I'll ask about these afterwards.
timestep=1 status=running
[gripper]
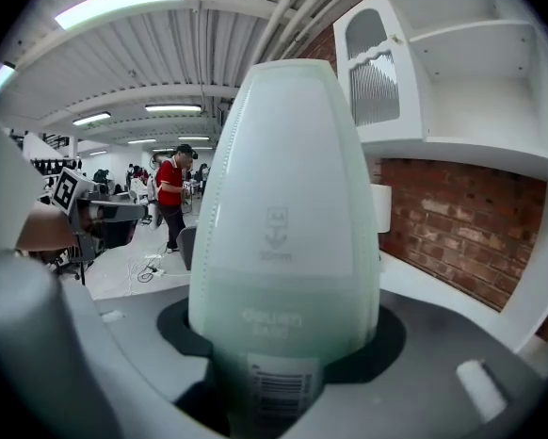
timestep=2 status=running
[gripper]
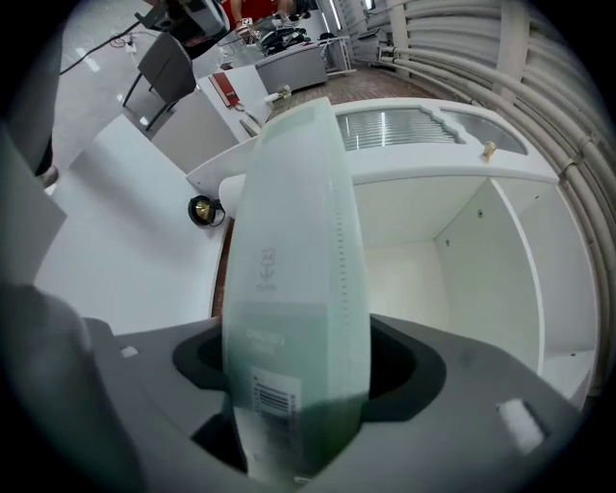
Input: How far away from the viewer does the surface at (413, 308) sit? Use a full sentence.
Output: In this image, the depth of the surface at (413, 308) is roughly 0.276 meters.
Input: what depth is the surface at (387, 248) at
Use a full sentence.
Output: Relative to the camera, the surface at (387, 248) sits at a depth of 0.349 meters.
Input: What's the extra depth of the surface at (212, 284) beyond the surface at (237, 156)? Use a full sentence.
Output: The depth offset of the surface at (212, 284) relative to the surface at (237, 156) is 0.086 meters.
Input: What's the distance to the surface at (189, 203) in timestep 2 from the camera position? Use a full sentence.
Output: The camera sees the surface at (189, 203) in timestep 2 at a depth of 0.484 meters.
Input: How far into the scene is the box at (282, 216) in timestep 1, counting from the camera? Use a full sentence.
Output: The range from the camera to the box at (282, 216) in timestep 1 is 0.066 meters.
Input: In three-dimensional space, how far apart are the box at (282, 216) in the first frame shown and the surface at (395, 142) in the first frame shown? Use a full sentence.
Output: The real-world distance between the box at (282, 216) in the first frame shown and the surface at (395, 142) in the first frame shown is approximately 0.440 meters.
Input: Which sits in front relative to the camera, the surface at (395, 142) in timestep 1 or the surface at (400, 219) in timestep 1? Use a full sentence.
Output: Of the surface at (395, 142) in timestep 1 and the surface at (400, 219) in timestep 1, the camera is closer to the surface at (395, 142) in timestep 1.
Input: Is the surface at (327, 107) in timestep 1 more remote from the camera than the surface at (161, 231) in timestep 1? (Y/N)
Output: N
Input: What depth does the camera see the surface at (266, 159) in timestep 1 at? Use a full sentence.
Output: The camera's distance to the surface at (266, 159) in timestep 1 comes out to 0.073 meters.
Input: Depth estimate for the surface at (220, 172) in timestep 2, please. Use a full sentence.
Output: The surface at (220, 172) in timestep 2 is at a depth of 0.466 meters.
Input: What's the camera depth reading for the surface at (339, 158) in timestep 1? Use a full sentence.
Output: Along the camera's viewing axis, the surface at (339, 158) in timestep 1 is 0.070 meters out.
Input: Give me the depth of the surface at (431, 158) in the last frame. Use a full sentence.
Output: The z-distance from the camera to the surface at (431, 158) in the last frame is 0.144 meters.
